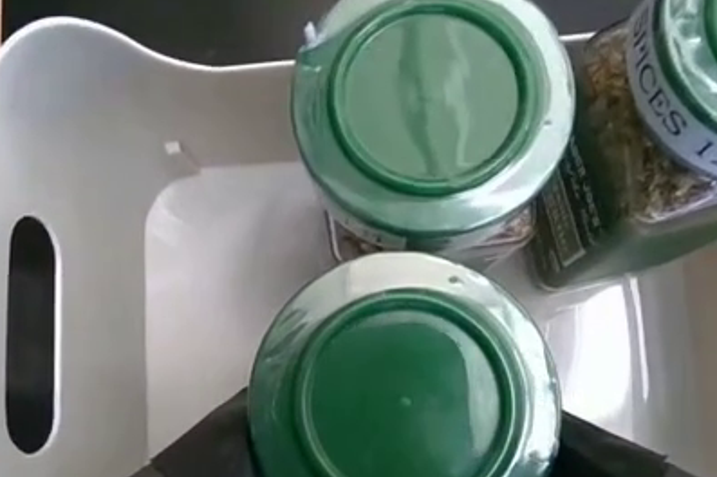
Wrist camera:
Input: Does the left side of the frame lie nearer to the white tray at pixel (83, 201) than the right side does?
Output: Yes
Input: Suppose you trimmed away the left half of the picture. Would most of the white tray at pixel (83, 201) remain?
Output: No
